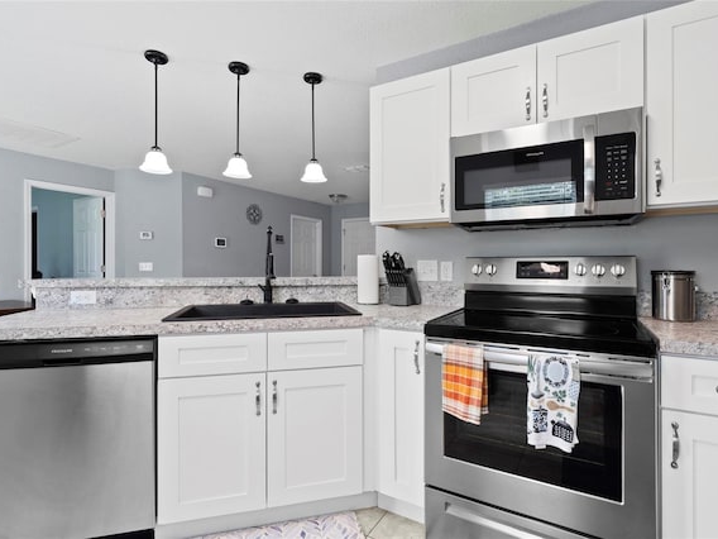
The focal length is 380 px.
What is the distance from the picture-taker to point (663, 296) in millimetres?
1583

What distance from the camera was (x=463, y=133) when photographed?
1.86 meters

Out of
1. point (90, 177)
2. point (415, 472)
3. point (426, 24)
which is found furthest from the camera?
point (90, 177)

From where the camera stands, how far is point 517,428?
4.58 feet

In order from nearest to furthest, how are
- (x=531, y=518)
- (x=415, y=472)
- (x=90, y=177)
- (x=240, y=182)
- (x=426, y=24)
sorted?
(x=531, y=518), (x=415, y=472), (x=426, y=24), (x=90, y=177), (x=240, y=182)

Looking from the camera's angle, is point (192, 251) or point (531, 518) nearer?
point (531, 518)

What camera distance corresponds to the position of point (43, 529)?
4.99 feet

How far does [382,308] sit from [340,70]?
1575 mm

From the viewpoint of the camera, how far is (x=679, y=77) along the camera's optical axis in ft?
4.69

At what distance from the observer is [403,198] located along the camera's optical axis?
2.03 meters

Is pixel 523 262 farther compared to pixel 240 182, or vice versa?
pixel 240 182

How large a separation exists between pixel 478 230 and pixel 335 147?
2585 millimetres

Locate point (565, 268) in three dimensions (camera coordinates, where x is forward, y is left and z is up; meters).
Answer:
(1.78, -0.98, 0.00)

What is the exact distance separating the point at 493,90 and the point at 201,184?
188 inches

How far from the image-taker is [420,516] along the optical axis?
1.75 meters

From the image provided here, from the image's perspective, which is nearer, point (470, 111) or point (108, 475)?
point (108, 475)

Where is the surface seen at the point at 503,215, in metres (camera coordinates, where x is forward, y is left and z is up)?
(1.72, -0.66, 0.24)

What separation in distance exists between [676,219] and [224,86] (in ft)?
9.24

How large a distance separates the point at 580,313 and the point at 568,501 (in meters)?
0.78

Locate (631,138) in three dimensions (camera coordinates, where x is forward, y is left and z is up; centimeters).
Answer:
(148, -108, 52)

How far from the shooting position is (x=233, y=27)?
203 centimetres

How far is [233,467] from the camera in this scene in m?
1.66

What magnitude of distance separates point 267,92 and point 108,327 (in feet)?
6.63
